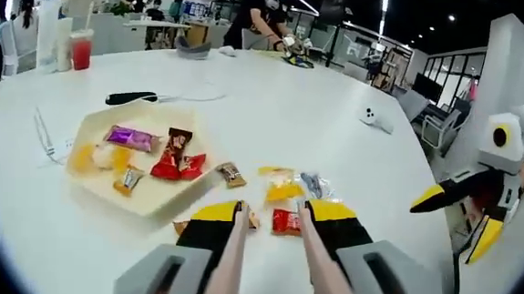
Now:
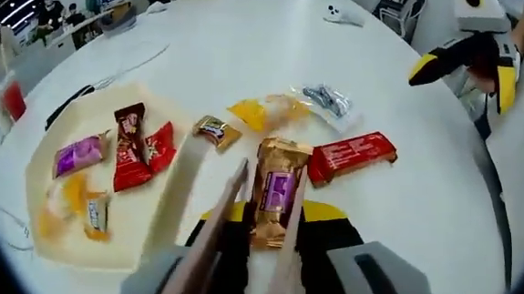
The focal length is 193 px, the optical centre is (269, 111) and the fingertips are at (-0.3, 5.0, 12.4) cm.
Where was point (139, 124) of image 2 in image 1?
[184, 145]
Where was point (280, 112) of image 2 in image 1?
[278, 180]
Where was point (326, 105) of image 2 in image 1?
[313, 189]
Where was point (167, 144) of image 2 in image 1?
[197, 166]
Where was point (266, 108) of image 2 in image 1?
[272, 175]
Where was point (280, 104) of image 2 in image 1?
[281, 175]
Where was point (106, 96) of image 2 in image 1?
[168, 112]
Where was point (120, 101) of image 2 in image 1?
[177, 122]
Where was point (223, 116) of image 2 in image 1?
[242, 169]
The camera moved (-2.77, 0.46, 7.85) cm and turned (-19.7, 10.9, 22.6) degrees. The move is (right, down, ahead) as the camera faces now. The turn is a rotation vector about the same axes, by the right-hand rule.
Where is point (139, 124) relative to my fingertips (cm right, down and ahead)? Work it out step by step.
Same point in image 1: (184, 145)
Lens distortion: too large to triangulate
Depth by eye: about 15.3 cm
Right of the camera: about -12.3 cm
Down from the camera: about 1.2 cm
From the fingertips = (right, down, depth) - fingertips = (-12.3, 1.2, 15.3) - (-0.3, 5.0, 12.4) = (-12.0, -3.8, 2.9) cm
Between the fingers? no
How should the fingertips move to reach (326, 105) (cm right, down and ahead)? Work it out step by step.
Same point in image 1: (313, 189)
Lens distortion: too large to triangulate
Depth by eye: about 19.1 cm
Right of the camera: about 5.9 cm
Down from the camera: about -0.7 cm
From the fingertips = (right, down, depth) - fingertips = (5.9, -0.7, 19.1) - (-0.3, 5.0, 12.4) = (6.2, -5.7, 6.7) cm
Between the fingers? no
